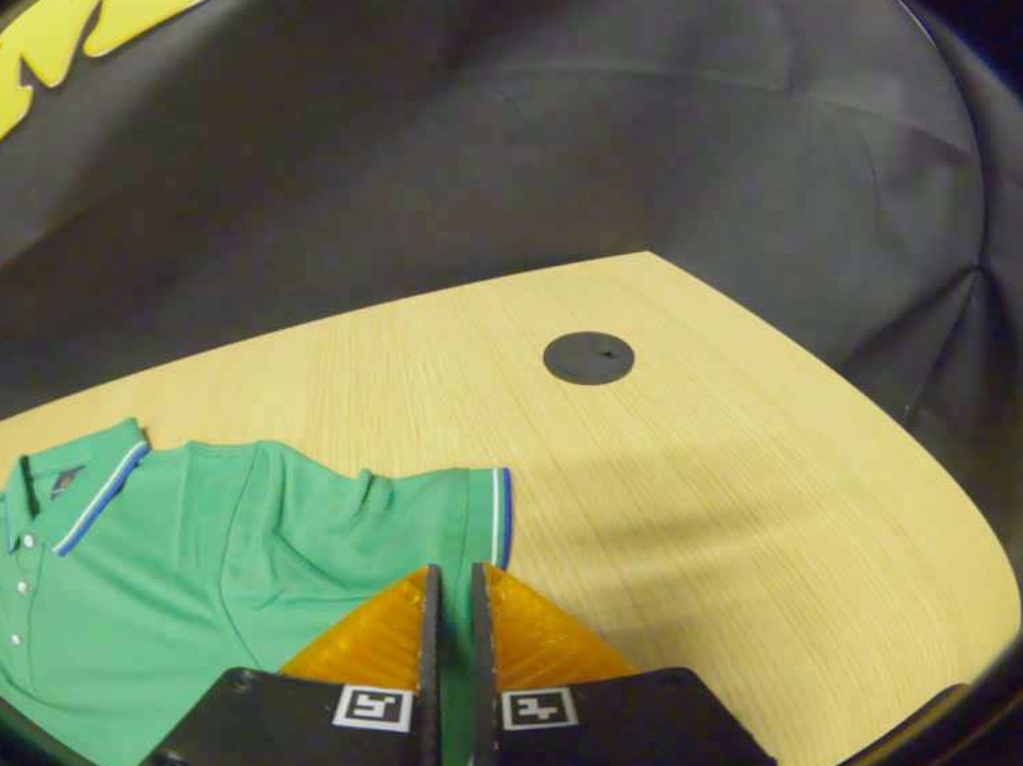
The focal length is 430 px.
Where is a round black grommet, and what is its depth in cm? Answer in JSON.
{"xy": [588, 357], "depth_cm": 27.6}
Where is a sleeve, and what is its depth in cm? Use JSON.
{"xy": [459, 515], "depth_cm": 18.0}
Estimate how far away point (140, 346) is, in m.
0.36
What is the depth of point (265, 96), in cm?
22.6
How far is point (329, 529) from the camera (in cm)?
18.9
